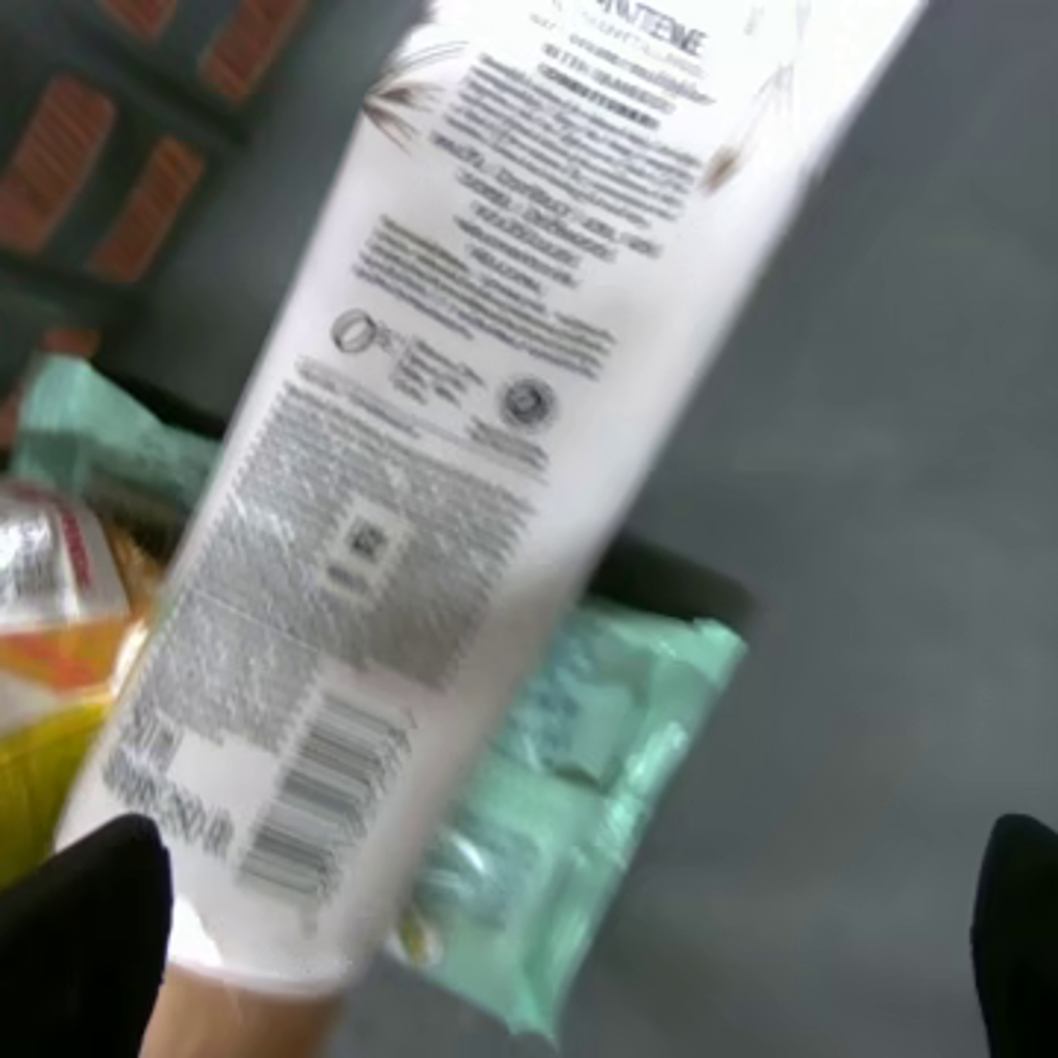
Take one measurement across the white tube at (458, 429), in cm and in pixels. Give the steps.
Actual size ≈ 5.5 cm
Opposite edges: (278, 325), (619, 522)
Size in the image = √((619 − 278)² + (522 − 325)²) = 394 px
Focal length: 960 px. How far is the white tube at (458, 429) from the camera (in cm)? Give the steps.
Distance from the camera = focal length × actual size ÷ size in the image = 960 × 5.5 ÷ 394 = 13.4 cm
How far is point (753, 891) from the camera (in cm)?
17.8
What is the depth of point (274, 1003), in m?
0.122
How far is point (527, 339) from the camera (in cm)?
13.3
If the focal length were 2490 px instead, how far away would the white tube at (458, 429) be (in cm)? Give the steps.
Distance from the camera = focal length × actual size ÷ size in the image = 2490 × 5.5 ÷ 394 = 34.8 cm
